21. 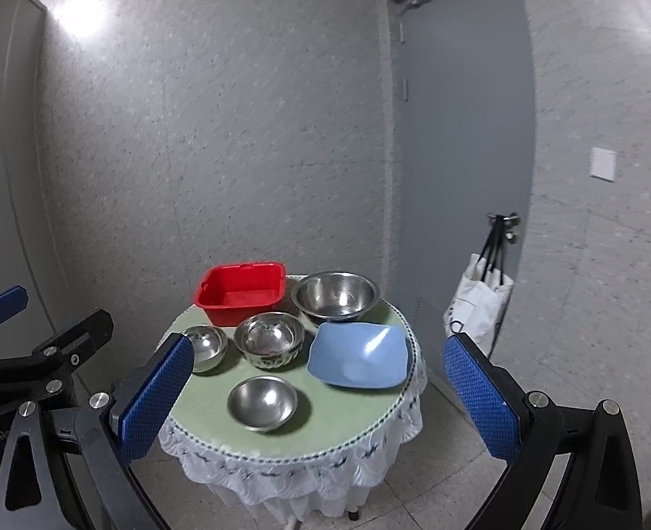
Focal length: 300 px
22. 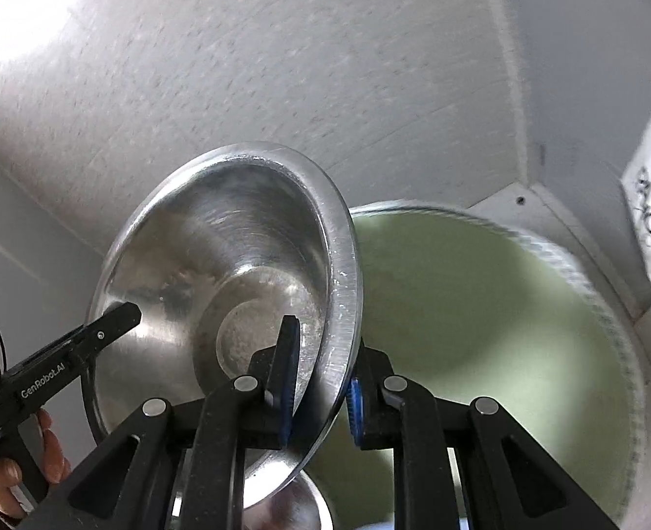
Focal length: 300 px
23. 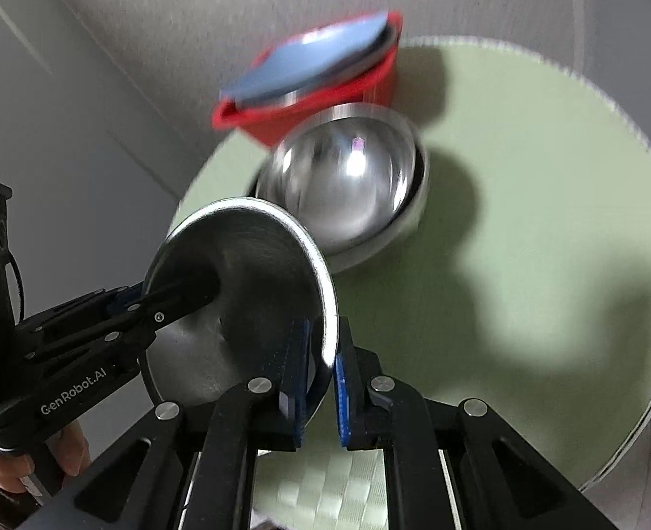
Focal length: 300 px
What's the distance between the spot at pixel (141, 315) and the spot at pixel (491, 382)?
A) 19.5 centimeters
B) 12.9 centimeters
A) 19.5 centimeters
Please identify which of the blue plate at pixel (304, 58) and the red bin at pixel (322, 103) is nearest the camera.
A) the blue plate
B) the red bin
B) the red bin
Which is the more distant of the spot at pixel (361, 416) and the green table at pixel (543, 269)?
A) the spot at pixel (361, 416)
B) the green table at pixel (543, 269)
B) the green table at pixel (543, 269)
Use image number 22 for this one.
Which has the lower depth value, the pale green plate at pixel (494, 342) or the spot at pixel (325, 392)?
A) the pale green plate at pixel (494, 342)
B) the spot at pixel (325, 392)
B) the spot at pixel (325, 392)
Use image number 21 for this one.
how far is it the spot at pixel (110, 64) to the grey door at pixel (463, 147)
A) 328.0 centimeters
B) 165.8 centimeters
B) 165.8 centimeters
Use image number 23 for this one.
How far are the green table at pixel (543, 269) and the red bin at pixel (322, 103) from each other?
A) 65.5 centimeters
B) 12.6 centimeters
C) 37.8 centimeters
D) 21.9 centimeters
D) 21.9 centimeters
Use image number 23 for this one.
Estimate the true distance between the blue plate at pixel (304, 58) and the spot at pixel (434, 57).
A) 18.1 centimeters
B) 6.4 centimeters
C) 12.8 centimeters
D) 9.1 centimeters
A) 18.1 centimeters
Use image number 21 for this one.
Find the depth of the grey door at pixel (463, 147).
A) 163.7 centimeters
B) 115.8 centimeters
B) 115.8 centimeters
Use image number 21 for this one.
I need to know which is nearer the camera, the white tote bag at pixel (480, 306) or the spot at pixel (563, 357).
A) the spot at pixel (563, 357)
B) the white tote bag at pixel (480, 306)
A) the spot at pixel (563, 357)
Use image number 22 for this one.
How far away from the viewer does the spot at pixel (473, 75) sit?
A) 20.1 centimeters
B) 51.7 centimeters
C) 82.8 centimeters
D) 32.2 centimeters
C) 82.8 centimeters
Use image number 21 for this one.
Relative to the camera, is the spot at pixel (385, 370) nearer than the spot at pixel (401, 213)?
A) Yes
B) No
A) Yes
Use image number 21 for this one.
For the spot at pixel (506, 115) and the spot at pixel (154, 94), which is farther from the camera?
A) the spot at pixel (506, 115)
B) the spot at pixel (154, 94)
B) the spot at pixel (154, 94)
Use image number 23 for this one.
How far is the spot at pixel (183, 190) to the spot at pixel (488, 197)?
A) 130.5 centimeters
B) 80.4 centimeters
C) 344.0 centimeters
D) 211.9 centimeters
A) 130.5 centimeters
